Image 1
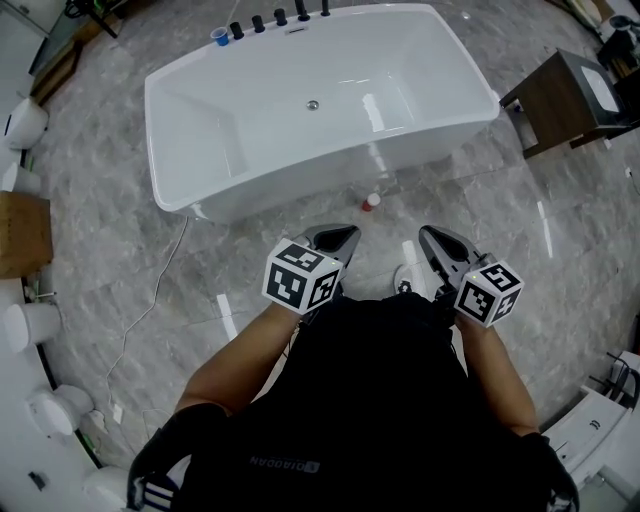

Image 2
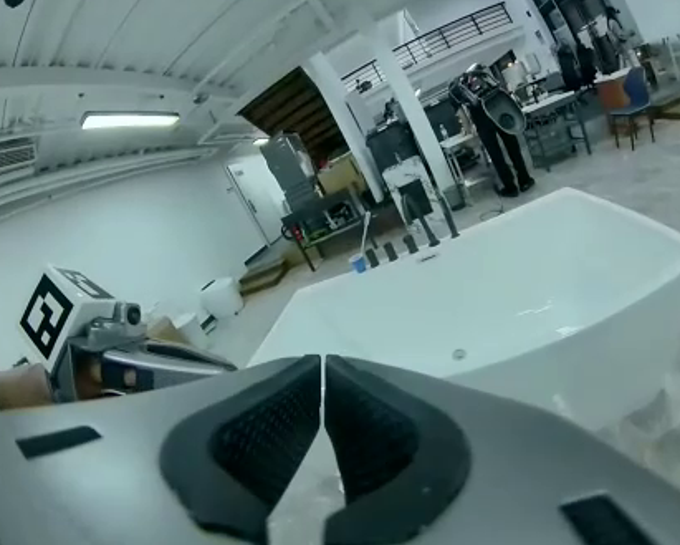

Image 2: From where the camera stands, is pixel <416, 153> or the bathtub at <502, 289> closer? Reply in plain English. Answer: Pretty sure it's the bathtub at <502, 289>.
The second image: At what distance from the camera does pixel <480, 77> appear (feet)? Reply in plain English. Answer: Depth: 6.0 feet.
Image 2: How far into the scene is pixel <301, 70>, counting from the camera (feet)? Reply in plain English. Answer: 9.5 feet or so.
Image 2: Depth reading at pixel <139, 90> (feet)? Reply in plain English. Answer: The camera is 4.9 feet from pixel <139, 90>.
